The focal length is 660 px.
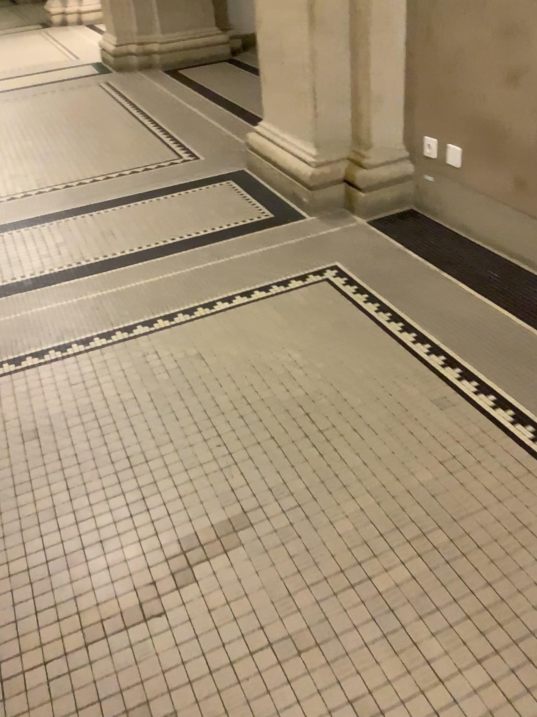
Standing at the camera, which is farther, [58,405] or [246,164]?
[246,164]

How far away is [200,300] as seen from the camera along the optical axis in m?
2.58

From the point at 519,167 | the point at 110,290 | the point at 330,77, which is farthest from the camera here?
the point at 330,77

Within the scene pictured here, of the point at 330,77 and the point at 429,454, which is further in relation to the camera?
the point at 330,77

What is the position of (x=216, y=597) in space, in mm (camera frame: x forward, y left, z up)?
(1466, 116, -528)

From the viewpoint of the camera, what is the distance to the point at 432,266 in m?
2.64

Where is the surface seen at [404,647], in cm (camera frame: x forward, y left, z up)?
(133, -27, -58)

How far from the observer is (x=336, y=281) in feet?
8.53

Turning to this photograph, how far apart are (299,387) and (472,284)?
88 centimetres

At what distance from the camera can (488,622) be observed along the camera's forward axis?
1.36m

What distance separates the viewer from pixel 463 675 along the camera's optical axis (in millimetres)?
1273

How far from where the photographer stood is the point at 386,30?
9.02 feet

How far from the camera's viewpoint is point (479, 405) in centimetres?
191

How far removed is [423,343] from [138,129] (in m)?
3.30

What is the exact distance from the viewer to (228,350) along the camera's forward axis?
2.28 m

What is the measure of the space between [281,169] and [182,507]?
2.20 m

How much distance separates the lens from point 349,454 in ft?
5.90

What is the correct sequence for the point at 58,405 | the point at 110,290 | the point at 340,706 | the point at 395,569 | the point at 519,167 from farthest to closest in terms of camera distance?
1. the point at 110,290
2. the point at 519,167
3. the point at 58,405
4. the point at 395,569
5. the point at 340,706

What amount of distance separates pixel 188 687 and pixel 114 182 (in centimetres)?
310

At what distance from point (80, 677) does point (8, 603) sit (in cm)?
28

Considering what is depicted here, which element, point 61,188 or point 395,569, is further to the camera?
point 61,188

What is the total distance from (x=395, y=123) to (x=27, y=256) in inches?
70.4

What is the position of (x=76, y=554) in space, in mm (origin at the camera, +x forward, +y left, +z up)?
(1600, 462, -471)
